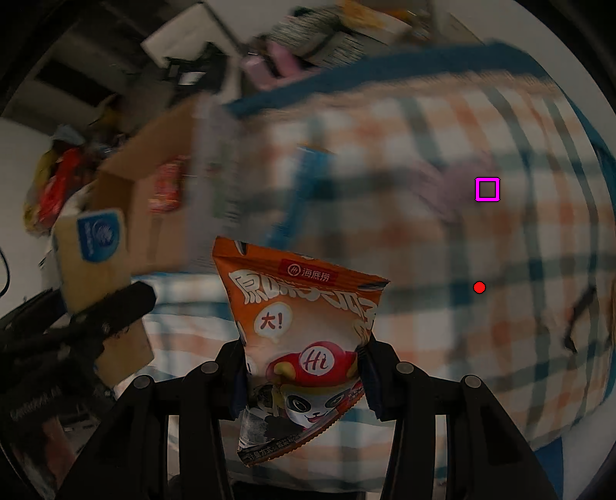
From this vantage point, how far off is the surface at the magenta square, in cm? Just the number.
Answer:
21.0
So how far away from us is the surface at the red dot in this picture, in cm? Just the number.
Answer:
21.3
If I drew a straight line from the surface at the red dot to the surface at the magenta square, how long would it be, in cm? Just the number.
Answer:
11.6
